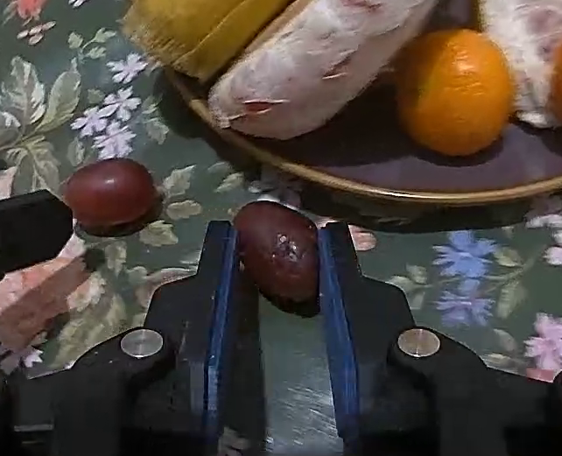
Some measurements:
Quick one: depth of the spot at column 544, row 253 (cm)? 13 cm.
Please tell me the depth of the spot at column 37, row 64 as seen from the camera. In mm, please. 185 mm.
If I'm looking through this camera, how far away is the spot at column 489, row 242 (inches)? 5 in.
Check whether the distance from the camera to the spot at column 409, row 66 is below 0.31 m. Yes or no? Yes.
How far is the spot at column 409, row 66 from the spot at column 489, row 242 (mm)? 51 mm.
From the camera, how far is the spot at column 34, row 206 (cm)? 12 cm.
